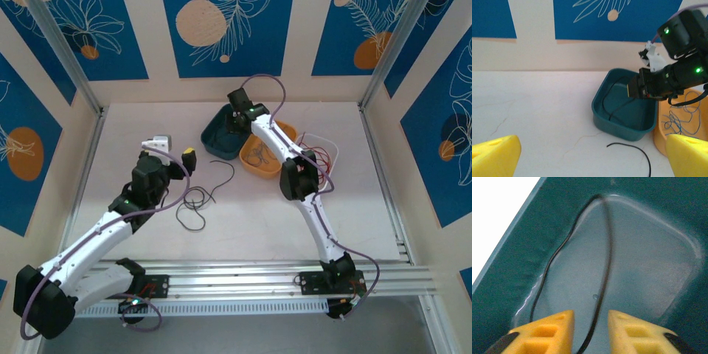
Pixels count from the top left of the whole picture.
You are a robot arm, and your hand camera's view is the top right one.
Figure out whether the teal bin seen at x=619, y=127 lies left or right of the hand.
right
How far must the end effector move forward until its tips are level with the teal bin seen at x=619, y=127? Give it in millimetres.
190 mm
